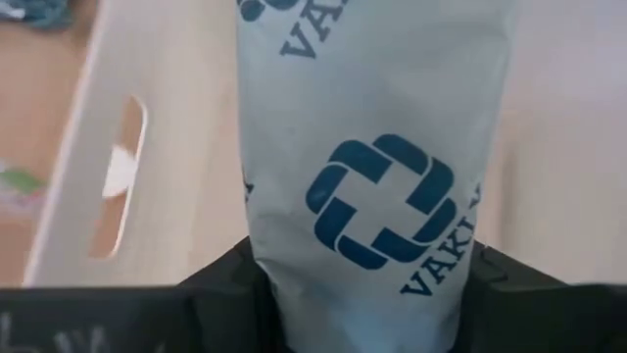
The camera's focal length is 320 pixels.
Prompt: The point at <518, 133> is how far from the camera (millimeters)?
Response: about 328 millimeters

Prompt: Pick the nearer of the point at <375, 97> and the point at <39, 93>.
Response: the point at <375, 97>

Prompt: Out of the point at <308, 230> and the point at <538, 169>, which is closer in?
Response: the point at <308, 230>

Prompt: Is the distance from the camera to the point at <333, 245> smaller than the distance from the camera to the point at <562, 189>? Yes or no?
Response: yes

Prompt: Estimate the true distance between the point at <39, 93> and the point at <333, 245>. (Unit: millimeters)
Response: about 397 millimeters

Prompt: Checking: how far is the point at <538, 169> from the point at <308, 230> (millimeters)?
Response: about 338 millimeters

